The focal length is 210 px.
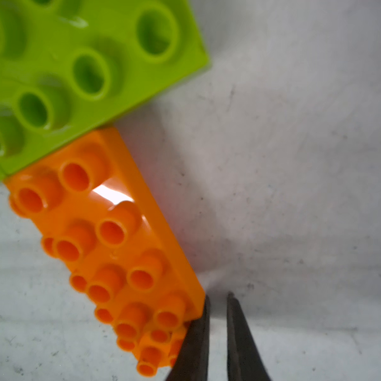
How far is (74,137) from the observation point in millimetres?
61

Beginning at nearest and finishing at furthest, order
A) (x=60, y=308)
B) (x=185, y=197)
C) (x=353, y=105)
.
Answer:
(x=353, y=105), (x=185, y=197), (x=60, y=308)

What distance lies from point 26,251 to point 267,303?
0.359ft

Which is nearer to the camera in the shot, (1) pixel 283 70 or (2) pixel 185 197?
(1) pixel 283 70

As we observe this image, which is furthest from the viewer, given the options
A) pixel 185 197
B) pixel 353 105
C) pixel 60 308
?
pixel 60 308

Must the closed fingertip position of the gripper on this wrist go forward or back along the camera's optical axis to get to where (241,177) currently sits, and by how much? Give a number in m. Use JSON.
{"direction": "back", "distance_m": 0.020}

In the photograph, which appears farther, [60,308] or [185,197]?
[60,308]

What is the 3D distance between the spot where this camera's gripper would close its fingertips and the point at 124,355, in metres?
0.06

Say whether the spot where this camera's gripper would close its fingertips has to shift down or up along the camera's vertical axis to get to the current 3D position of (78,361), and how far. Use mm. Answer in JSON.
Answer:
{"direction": "down", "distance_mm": 38}

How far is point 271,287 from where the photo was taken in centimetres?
8.7

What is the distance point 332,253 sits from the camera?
0.250 ft

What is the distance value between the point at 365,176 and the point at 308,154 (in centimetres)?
2.1

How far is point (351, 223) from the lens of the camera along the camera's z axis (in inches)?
2.79

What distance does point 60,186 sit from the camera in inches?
2.67

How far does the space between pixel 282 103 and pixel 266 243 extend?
0.05 m

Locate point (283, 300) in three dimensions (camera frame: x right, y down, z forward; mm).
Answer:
(41, 45, 88)

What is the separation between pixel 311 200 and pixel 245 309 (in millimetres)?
55

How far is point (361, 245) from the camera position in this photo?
7.3 centimetres

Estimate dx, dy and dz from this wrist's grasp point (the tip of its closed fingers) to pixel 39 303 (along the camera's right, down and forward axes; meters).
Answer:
(-0.087, 0.001, 0.023)

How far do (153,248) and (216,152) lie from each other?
3.6 cm

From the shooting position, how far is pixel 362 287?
0.08 meters

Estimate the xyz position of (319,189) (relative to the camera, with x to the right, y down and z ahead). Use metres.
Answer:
(0.045, 0.000, 0.069)

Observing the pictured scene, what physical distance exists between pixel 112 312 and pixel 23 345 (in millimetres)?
89

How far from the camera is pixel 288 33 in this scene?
57 millimetres

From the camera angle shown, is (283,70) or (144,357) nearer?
(283,70)

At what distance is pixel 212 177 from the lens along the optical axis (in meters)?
0.08

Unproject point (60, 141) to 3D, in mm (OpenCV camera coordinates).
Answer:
(-33, -12, 61)
